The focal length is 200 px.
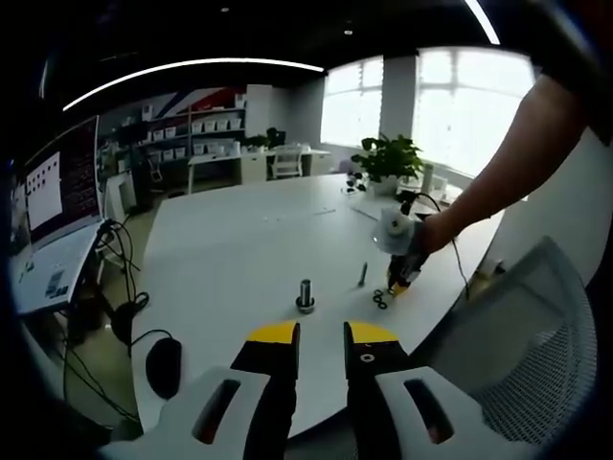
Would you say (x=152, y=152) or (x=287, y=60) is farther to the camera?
(x=287, y=60)

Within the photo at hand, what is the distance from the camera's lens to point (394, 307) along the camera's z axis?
383 mm

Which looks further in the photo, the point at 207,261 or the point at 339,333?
the point at 207,261

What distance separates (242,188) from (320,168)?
10.985 ft

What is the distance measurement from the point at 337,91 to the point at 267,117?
2.174 m

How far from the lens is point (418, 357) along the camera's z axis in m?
0.274

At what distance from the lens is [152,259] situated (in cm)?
45.2

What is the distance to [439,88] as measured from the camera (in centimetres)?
187.8

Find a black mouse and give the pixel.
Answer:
(165, 367)

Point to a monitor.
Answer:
(57,196)

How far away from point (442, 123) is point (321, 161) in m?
2.653

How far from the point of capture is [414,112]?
7.660 feet

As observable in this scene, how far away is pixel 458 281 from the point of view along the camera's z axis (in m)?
0.453

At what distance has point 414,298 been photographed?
15.88 inches

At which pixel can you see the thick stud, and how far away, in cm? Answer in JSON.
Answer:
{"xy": [306, 295], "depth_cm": 36.2}

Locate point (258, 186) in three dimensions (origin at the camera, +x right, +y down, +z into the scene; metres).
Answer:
(-0.345, -0.269, 1.136)

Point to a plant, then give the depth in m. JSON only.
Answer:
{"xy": [389, 158], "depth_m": 1.065}

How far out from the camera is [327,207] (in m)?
0.870

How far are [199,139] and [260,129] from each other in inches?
66.50

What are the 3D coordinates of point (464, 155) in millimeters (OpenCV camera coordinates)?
(1868, -970, 1937)

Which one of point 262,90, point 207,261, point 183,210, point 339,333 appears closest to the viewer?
point 339,333
